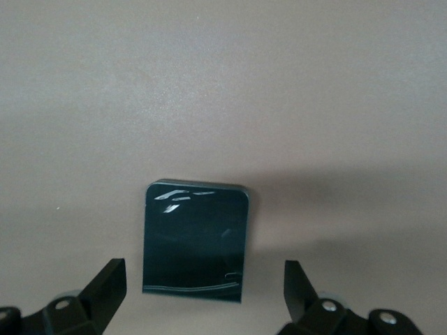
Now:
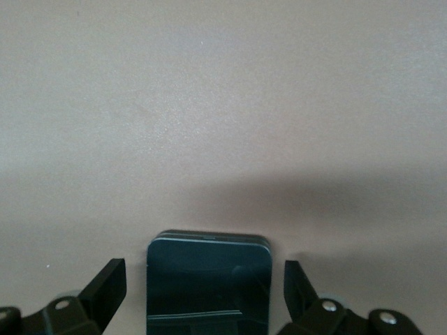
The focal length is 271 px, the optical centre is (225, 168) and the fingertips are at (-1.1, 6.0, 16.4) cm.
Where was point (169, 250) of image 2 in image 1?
[164, 193]
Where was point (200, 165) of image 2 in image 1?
[193, 124]
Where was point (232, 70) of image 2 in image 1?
[223, 43]
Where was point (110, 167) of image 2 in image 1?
[114, 123]
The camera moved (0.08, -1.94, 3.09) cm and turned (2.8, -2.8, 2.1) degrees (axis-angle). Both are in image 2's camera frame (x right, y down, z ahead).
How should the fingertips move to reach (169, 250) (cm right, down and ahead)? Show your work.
Match in image 1: (164, 193)
Lens distortion: small
Without the rotation = (164, 193) rotated by (-2.8, 2.8, -2.1) degrees = (179, 208)
Parallax in y = 208 - 250 = -42 px
Pixels from centre = 208 - 168 = 40 px
Depth = (focal length * move down - pixels from centre * move ahead) / parallax = (271 * (-1.94) - 40 * 3.09) / (-42) = (-525.74 - 123.6) / (-42) = -649.34 / (-42) = 15.5 cm
Right of the camera = (x - centre x) * depth / focal length = (169 - 225) * 15.5 / 271 = -3.2 cm
Down from the camera = (y - centre y) * depth / focal length = (250 - 168) * 15.5 / 271 = 4.7 cm
Offset = (right, down, depth) - fingertips = (-3.2, 4.7, 15.5) - (-1.1, 6.0, 16.4) = (-2.1, -1.3, -0.9) cm
If I closed now, would that point be between the fingertips? maybe
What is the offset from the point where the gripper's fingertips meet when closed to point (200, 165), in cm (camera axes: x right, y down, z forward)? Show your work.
Match in image 1: (193, 124)
Lens distortion: small
Without the rotation = (193, 124) rotated by (-2.8, 2.8, -2.1) degrees = (205, 139)
Parallax in y = 139 - 165 = -26 px
Pixels from centre = 139 - 168 = -29 px
Depth = (focal length * move down - pixels from centre * move ahead) / parallax = (271 * (-1.94) - (-29) * 3.09) / (-26) = (-525.74 - (-89.61)) / (-26) = -436.13 / (-26) = 16.8 cm
Right of the camera = (x - centre x) * depth / focal length = (200 - 225) * 16.8 / 271 = -1.5 cm
Down from the camera = (y - centre y) * depth / focal length = (165 - 168) * 16.8 / 271 = -0.2 cm
Offset = (right, down, depth) - fingertips = (-1.5, -0.2, 16.8) - (-1.1, 6.0, 16.4) = (-0.4, -6.2, 0.4) cm
If I closed now, would that point be between the fingertips? no
